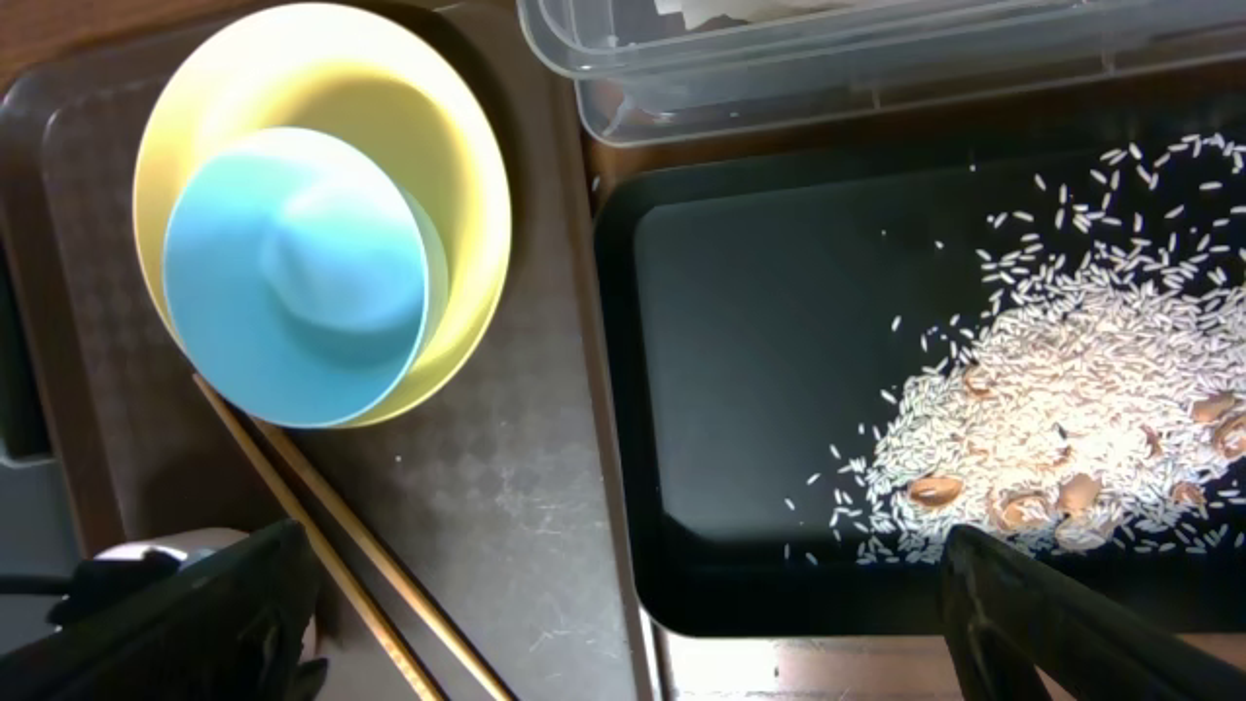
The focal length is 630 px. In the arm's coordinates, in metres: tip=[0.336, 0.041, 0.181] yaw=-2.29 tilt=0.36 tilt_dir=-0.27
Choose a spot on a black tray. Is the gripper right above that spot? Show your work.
Black tray: at (760, 281)
Going straight down, the gripper lands at: (688, 384)
Gap right in the picture ≈ 0.030 m
Gap up in the picture ≈ 0.046 m
Picture right, in the arm's axes = (cos(yaw), sin(yaw)) = (cos(-2.29), sin(-2.29)) = (-0.659, -0.752)
Picture up, in the arm's axes = (-sin(yaw), cos(yaw)) = (0.752, -0.659)
Move = gap right · picture right + gap up · picture up = 0.030 · (-0.659, -0.752) + 0.046 · (0.752, -0.659) = (0.015, -0.053) m
Target = tip + move = (0.336, 0.041) + (0.015, -0.053) = (0.351, -0.012) m
Distance to move = √(0.015² + (-0.053)²) = 0.055 m
Lined up (within 0.02 m)? 0.055 ≥ 0.02, so no
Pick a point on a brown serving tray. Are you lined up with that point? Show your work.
Brown serving tray: at (477, 479)
Going straight down, the gripper lands at: (688, 384)
Gap right in the picture ≈ -0.100 m
Gap up in the picture ≈ -0.050 m
Picture right, in the arm's axes = (cos(yaw), sin(yaw)) = (cos(-2.29), sin(-2.29)) = (-0.659, -0.752)
Picture up, in the arm's axes = (-sin(yaw), cos(yaw)) = (0.752, -0.659)
Move = gap right · picture right + gap up · picture up = -0.100 · (-0.659, -0.752) + (-0.050) · (0.752, -0.659) = (0.028, 0.108) m
Target = tip + move = (0.336, 0.041) + (0.028, 0.108) = (0.364, 0.149) m
Distance to move = √(0.028² + 0.108²) = 0.112 m
Lined up (within 0.02 m)? 0.112 ≥ 0.02, so no
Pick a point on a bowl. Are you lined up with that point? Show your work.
Bowl: at (304, 259)
Going straight down, the gripper lands at: (688, 384)
Gap right in the picture ≈ -0.182 m
Gap up in the picture ≈ 0.055 m
Picture right, in the arm's axes = (cos(yaw), sin(yaw)) = (cos(-2.29), sin(-2.29)) = (-0.659, -0.752)
Picture up, in the arm's axes = (-sin(yaw), cos(yaw)) = (0.752, -0.659)
Move = gap right · picture right + gap up · picture up = -0.182 · (-0.659, -0.752) + 0.055 · (0.752, -0.659) = (0.161, 0.101) m
Target = tip + move = (0.336, 0.041) + (0.161, 0.101) = (0.497, 0.142) m
Distance to move = √(0.161² + 0.101²) = 0.190 m
Lined up (within 0.02 m)? 0.190 ≥ 0.02, so no
